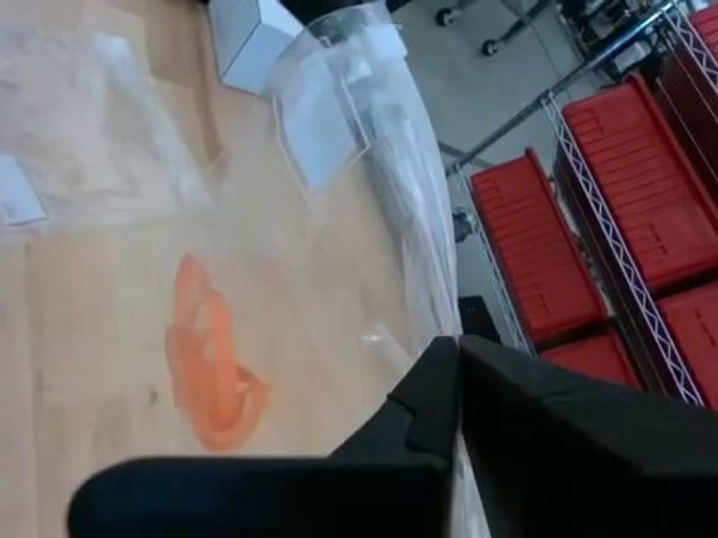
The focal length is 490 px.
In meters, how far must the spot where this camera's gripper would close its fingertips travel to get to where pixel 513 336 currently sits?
1.254

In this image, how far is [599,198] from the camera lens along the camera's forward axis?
1154mm

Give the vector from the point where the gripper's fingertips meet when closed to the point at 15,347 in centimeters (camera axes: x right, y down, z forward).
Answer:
(-20.0, 2.2, 16.2)

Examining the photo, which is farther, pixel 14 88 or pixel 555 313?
pixel 555 313

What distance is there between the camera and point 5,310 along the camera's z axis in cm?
27.5

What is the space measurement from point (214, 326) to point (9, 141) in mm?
167

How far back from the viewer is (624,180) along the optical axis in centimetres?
114.1

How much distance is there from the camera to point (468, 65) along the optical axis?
323.5cm

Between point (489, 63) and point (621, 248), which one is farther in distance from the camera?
point (489, 63)

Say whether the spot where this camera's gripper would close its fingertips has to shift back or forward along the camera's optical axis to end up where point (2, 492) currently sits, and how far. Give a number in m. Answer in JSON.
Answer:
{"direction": "forward", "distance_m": 0.133}

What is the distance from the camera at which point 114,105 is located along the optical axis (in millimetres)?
378

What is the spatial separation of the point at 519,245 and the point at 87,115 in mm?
1194

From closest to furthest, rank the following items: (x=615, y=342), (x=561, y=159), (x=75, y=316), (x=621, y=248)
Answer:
(x=75, y=316) → (x=621, y=248) → (x=615, y=342) → (x=561, y=159)

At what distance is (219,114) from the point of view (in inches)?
17.46

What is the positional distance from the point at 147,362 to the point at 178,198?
130mm

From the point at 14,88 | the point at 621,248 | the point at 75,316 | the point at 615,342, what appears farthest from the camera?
the point at 615,342

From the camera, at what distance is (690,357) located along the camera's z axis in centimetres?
96.7

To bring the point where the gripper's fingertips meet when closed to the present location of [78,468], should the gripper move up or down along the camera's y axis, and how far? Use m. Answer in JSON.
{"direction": "down", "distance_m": 0.083}

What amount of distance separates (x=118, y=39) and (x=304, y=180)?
185 mm

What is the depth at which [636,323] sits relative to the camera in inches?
43.61

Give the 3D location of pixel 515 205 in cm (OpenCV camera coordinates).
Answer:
(46.3, -18.8, 139.5)

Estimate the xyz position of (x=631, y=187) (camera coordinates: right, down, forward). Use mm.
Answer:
(672, -201, 1129)

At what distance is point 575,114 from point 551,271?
427 millimetres

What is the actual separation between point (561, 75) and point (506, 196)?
4.080 m

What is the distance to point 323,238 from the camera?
0.458m

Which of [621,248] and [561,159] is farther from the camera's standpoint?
[561,159]

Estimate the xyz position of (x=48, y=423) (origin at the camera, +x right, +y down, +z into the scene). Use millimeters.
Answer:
(-158, 80, 263)
